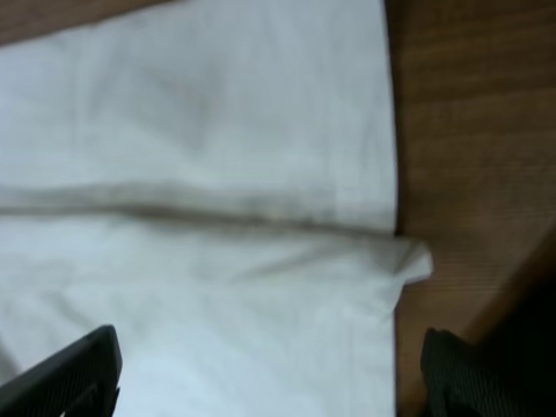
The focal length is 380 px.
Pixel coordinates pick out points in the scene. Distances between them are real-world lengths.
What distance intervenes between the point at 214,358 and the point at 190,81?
0.151 metres

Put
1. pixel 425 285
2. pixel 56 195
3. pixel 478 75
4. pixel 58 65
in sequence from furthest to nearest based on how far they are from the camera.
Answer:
pixel 56 195, pixel 58 65, pixel 425 285, pixel 478 75

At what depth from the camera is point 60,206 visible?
0.218 m

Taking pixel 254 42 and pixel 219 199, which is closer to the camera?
pixel 254 42

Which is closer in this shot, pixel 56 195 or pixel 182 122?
pixel 182 122

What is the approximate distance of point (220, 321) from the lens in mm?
208

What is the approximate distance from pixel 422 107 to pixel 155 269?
0.159 meters

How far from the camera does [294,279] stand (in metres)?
0.189

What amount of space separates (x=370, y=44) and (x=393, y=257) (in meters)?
0.093

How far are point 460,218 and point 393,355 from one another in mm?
76

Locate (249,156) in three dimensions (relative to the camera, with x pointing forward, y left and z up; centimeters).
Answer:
(17.9, 1.3, 2.5)

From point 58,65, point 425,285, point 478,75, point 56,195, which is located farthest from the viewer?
point 56,195

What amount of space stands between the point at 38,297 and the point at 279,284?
0.539 feet

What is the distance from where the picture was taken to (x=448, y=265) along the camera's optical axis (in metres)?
0.167

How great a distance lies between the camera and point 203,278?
20.4cm

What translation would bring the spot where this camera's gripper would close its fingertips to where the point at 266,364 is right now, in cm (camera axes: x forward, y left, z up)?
(11.2, 0.6, -5.1)

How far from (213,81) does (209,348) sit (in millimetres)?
145

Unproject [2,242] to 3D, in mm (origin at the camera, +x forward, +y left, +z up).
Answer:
(238, 175, -22)

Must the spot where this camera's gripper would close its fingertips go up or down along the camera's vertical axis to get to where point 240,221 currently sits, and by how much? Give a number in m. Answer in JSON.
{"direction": "up", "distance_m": 0.028}

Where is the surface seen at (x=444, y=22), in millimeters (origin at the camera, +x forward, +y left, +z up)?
(144, -65, 72)

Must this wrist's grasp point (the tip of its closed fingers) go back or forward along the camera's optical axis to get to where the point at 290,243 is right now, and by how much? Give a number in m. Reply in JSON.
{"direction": "forward", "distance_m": 0.090}

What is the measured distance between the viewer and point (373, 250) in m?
0.175

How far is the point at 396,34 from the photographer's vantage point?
0.491 ft

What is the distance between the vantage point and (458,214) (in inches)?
6.33

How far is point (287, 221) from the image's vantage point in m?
0.182

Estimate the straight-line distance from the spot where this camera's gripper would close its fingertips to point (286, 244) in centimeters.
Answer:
9.2
